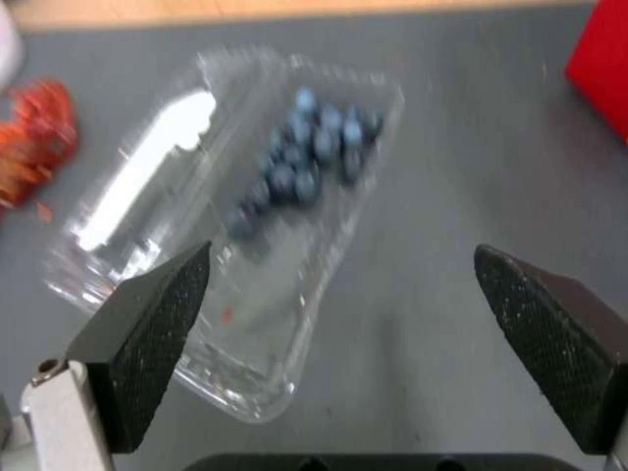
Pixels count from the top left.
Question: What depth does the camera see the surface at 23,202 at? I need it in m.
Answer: roughly 0.268 m

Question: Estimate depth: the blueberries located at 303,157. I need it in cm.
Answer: roughly 23.5 cm

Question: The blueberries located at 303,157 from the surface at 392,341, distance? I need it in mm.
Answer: roughly 116 mm

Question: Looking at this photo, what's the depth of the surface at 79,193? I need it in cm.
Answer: roughly 26.7 cm

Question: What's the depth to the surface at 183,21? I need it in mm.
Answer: roughly 379 mm

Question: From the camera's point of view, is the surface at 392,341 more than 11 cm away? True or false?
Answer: true

